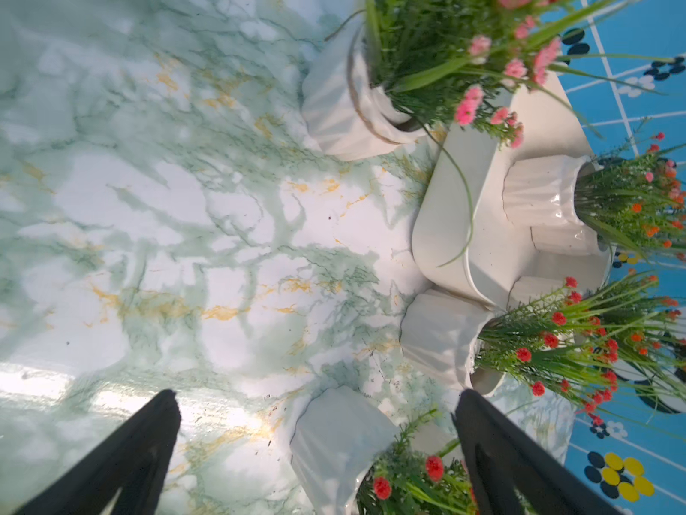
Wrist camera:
Input: Looking through the wrist camera, on which side of the gripper would you not find the potted gypsophila located at (422, 61): left or right?
Output: left
Input: If the potted gypsophila located at (422, 61) slid straight toward the gripper, which way would it move across this image, left or right?
Output: left
